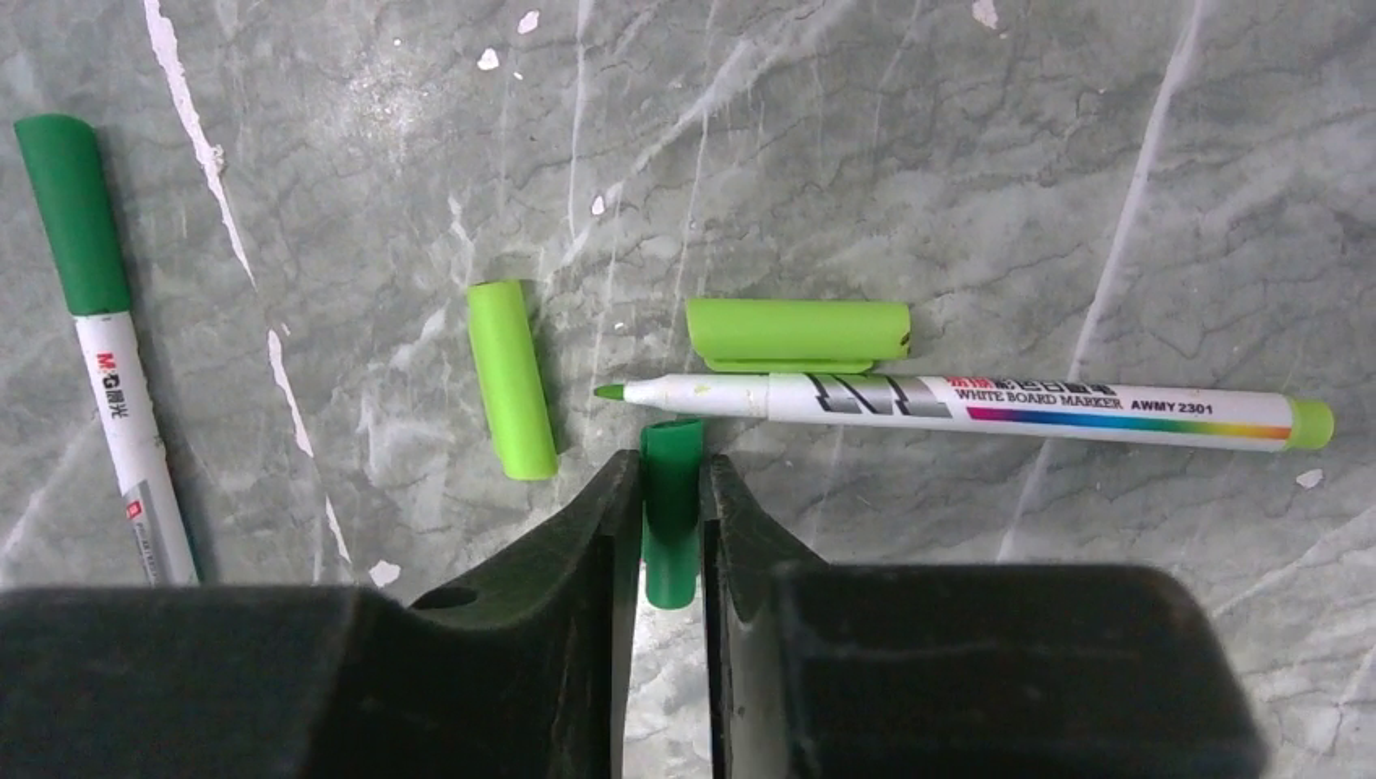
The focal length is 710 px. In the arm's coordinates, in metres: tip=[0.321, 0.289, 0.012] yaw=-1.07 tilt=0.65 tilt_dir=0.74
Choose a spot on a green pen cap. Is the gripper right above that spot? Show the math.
Green pen cap: pixel (670, 438)
Where the gripper would land: (673, 474)
Offset right in the picture ≈ 0.000 m
Offset up in the picture ≈ 0.009 m
Picture right, in the arm's axes = (cos(yaw), sin(yaw)) = (cos(-1.07), sin(-1.07)) = (0.480, -0.877)
Picture up, in the arm's axes = (-sin(yaw), cos(yaw)) = (0.877, 0.480)
Move = offset right × picture right + offset up × picture up = 0.000 × (0.480, -0.877) + 0.009 × (0.877, 0.480) = (0.008, 0.004) m
Goal = tip + move = (0.321, 0.289) + (0.008, 0.004) = (0.329, 0.293) m
Distance to move = √(0.008² + 0.004²) = 0.009 m
Lined up (within 0.02 m)? 0.009 < 0.02, so yes
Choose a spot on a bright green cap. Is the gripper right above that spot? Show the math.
Bright green cap: pixel (756, 336)
Where the gripper would land: (673, 474)
Offset right in the picture ≈ 0.018 m
Offset up in the picture ≈ 0.030 m
Picture right, in the arm's axes = (cos(yaw), sin(yaw)) = (cos(-1.07), sin(-1.07)) = (0.480, -0.877)
Picture up, in the arm's axes = (-sin(yaw), cos(yaw)) = (0.877, 0.480)
Move = offset right × picture right + offset up × picture up = 0.018 × (0.480, -0.877) + 0.030 × (0.877, 0.480) = (0.035, -0.001) m
Goal = tip + move = (0.321, 0.289) + (0.035, -0.001) = (0.356, 0.288) m
Distance to move = √(0.035² + (-0.001)²) = 0.035 m
Lined up (within 0.02 m)? 0.035 ≥ 0.02, so no
